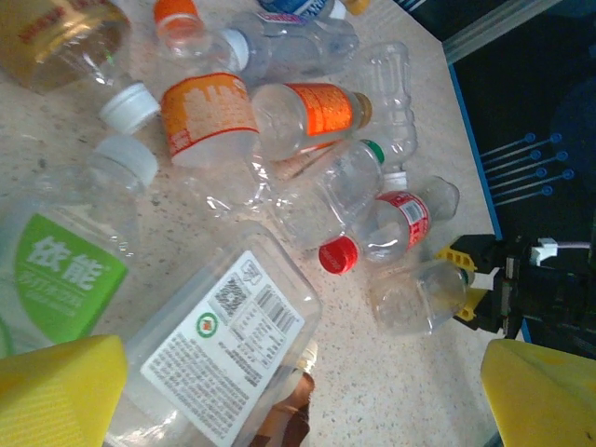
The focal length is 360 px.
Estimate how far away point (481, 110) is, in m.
0.771
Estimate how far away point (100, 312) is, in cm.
15.4
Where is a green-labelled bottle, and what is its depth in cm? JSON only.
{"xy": [60, 280], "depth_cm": 14.0}
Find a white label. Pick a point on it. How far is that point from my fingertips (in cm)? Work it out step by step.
Where the fingertips would meet: pixel (302, 356), depth ≈ 9.3 cm
White label: pixel (234, 340), depth ≈ 19.1 cm
Forward = object depth − fingertip depth = 19.1 − 9.3 = 9.8 cm
Right of the fingertips ≈ -3.5 cm
Down from the fingertips ≈ 2.8 cm
Straight-line distance = √(forward² + right² + down²) = √(9.8² + (-3.5)² + 2.8²) = 10.8 cm
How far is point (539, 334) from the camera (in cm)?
67.2
